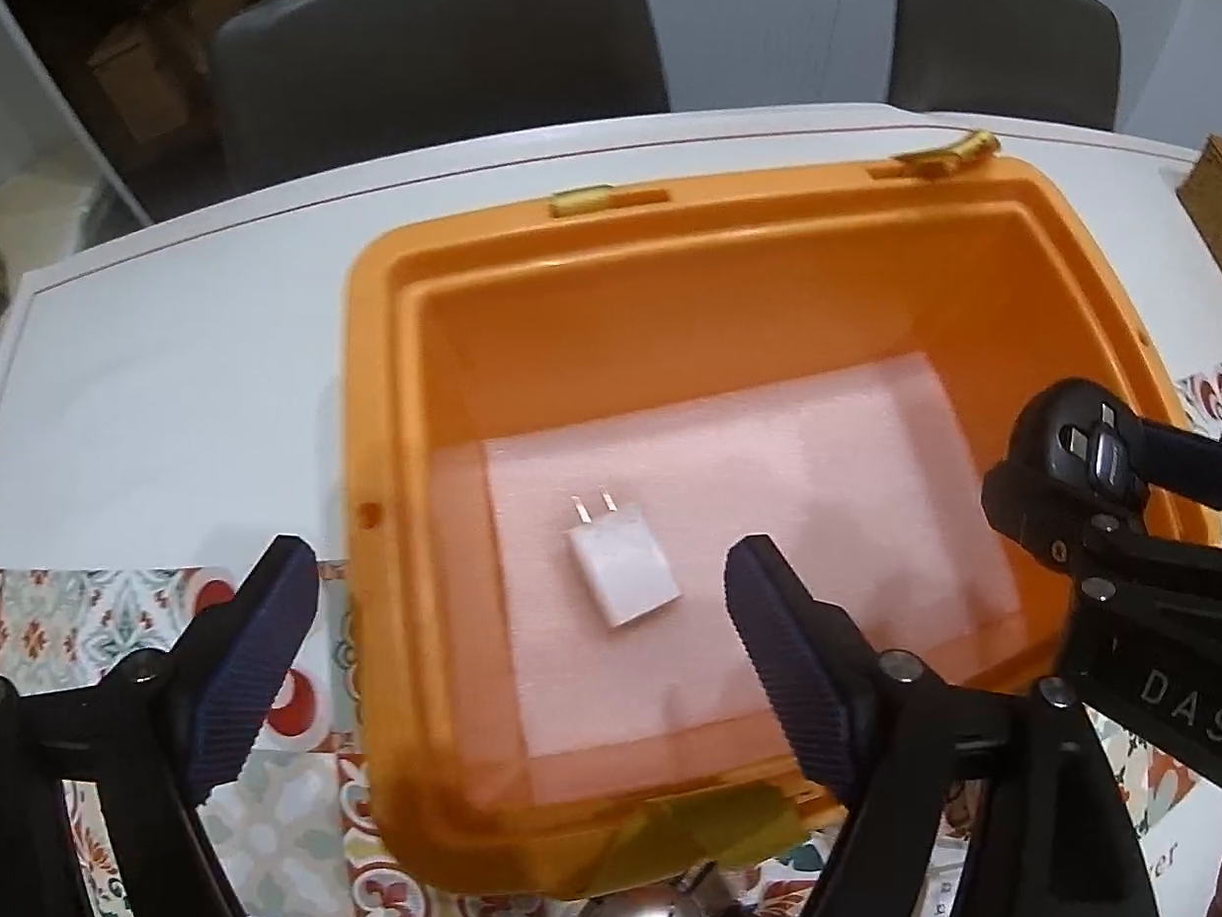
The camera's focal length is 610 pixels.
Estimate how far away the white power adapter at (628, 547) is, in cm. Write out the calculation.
Real span ~ 3.3 cm
Edges: (582, 568), (653, 536)
Span in the image = sqrt((653 - 582)**2 + (568 - 536)**2) = 78 px
Depth = focal length * real span / span in the image = 610 * 3.3 / 78 = 25.8 cm
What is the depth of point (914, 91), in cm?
40.0
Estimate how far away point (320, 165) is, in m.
0.479
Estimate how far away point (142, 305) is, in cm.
40.1
